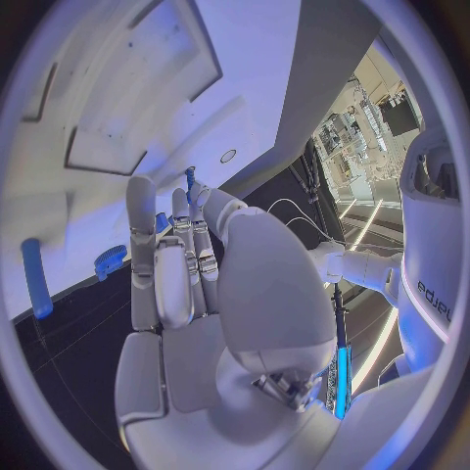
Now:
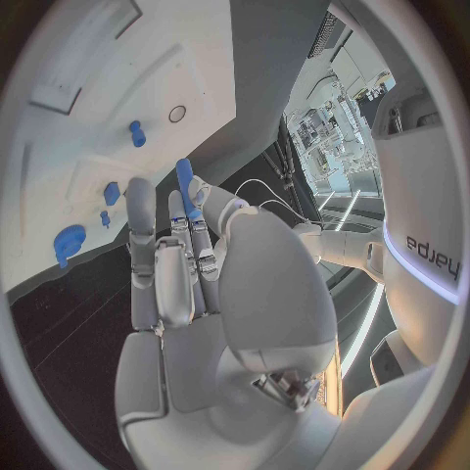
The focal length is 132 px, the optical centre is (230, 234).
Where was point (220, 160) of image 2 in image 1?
[252, 178]
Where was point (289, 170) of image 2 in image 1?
[314, 185]
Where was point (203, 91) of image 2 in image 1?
[252, 133]
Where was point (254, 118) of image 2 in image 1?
[288, 144]
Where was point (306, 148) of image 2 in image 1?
[329, 153]
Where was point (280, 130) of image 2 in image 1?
[307, 145]
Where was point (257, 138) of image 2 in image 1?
[286, 157]
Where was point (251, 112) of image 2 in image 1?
[287, 139]
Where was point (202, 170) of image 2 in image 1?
[235, 189]
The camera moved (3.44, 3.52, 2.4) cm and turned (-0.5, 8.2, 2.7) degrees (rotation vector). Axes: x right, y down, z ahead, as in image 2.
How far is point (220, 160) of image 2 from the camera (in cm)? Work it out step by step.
In image 1: (252, 178)
Lens distortion: too large to triangulate
Estimated depth: about 37.0 cm
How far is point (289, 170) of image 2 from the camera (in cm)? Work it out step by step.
In image 1: (314, 185)
Lens distortion: too large to triangulate
Estimated depth: about 61.3 cm
